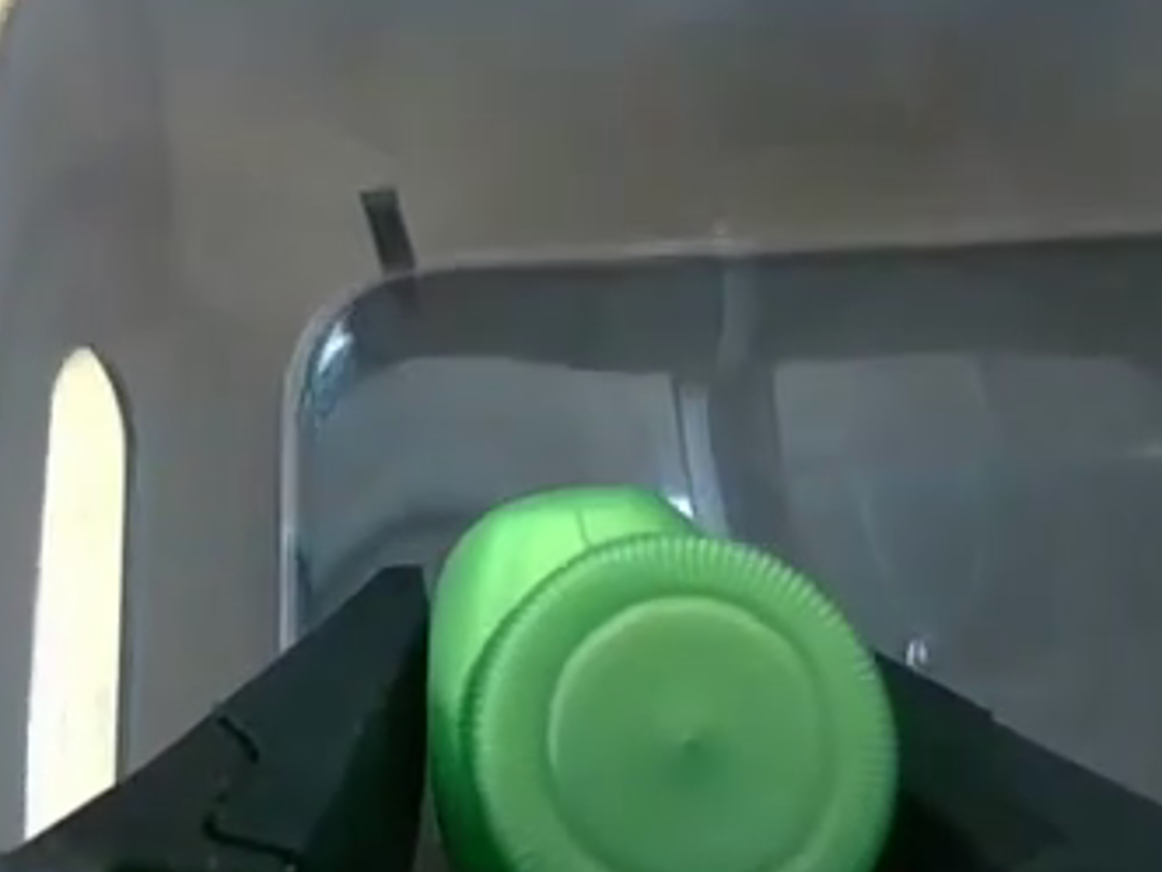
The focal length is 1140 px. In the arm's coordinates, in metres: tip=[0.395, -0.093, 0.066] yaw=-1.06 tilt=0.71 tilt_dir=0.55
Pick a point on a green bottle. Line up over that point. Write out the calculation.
Green bottle: at (663, 747)
Where the gripper would land: (569, 622)
Error right in the picture ~ 0.003 m
Error up in the picture ~ -0.014 m
Picture right, in the arm's axes = (cos(yaw), sin(yaw)) = (cos(-1.06), sin(-1.06)) = (0.489, -0.872)
Picture up, in the arm's axes = (-sin(yaw), cos(yaw)) = (0.872, 0.489)
Move = error right * picture right + error up * picture up = 0.003 * (0.489, -0.872) + (-0.014) * (0.872, 0.489) = (-0.011, -0.009) m
Goal = tip + move = (0.395, -0.093) + (-0.011, -0.009) = (0.384, -0.102) m
Distance to move = sqrt((-0.011)**2 + (-0.009)**2) = 0.014 m
Already lined up (within 0.02 m)? 0.014 < 0.02, so yes
